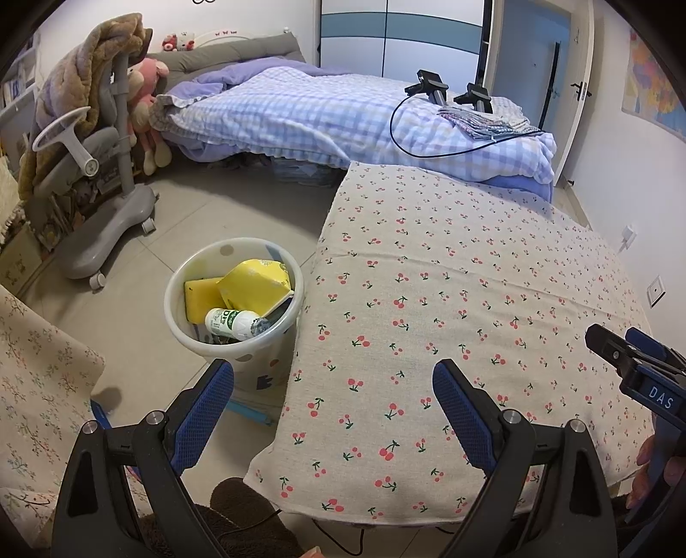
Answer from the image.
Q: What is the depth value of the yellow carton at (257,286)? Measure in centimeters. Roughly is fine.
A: About 31 centimeters from the camera.
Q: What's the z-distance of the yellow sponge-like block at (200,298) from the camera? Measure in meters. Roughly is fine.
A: Approximately 0.34 meters.
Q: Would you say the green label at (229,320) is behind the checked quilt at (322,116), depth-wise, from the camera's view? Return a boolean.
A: false
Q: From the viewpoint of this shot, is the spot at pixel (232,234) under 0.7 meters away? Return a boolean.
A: false
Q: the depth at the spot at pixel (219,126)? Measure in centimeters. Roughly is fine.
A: 84 centimeters.
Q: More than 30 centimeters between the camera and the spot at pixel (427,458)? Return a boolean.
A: false
